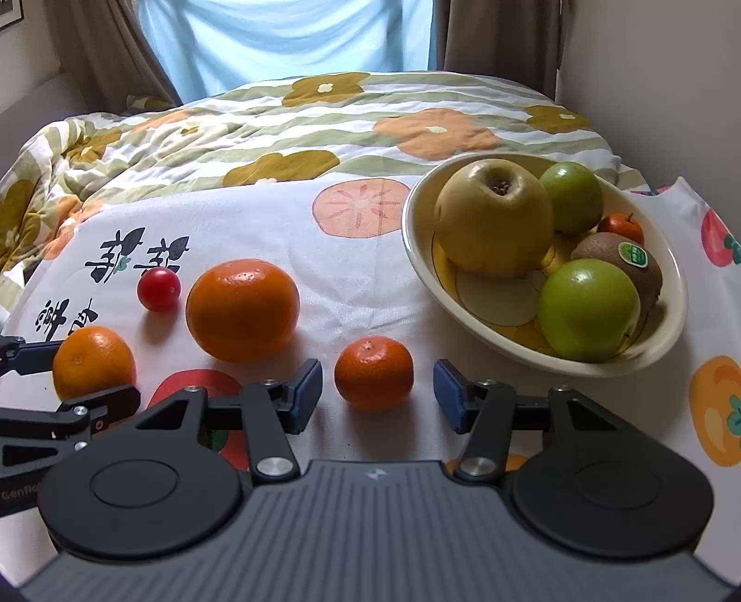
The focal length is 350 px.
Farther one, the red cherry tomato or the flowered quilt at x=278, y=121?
the flowered quilt
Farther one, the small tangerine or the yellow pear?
the yellow pear
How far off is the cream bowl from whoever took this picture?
roughly 15 cm
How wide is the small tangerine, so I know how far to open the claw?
roughly 3 cm
